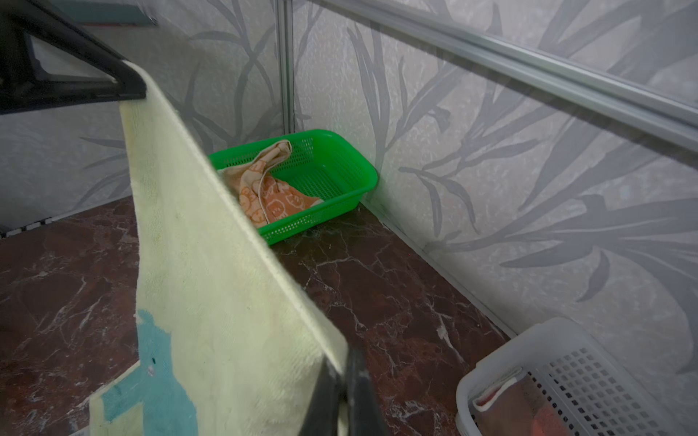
Question: the depth at the spot at x=297, y=239 in centimeters? Use a full sentence.
Answer: The spot at x=297, y=239 has a depth from the camera of 57.4cm.

Question: How far would I have to move to get from the spot at x=540, y=229 to the spot at x=282, y=362 in a straight line in centimeters? Use a full sentence.
Answer: A string stretched from the spot at x=540, y=229 to the spot at x=282, y=362 would measure 46.8cm.

Question: Okay, how far behind the spot at x=540, y=229 does the spot at x=317, y=137 sit in centimeters? Use a full sentence.
Answer: The depth gap between the spot at x=540, y=229 and the farther spot at x=317, y=137 is 29.3cm.

Question: Where along the depth axis is the spot at x=161, y=292, counting from the camera in centimeters? Tell me briefly.
Answer: The spot at x=161, y=292 sits 21.9cm from the camera.

Question: i need the depth for the spot at x=533, y=260
I need it in centimeters. Use a full sentence.
Answer: In camera coordinates, the spot at x=533, y=260 has a depth of 43.1cm.

Question: Give me the range from the camera to the spot at x=136, y=44. I need it in centimeters. Tell me briefly.
Answer: The spot at x=136, y=44 lies at roughly 52.0cm from the camera.

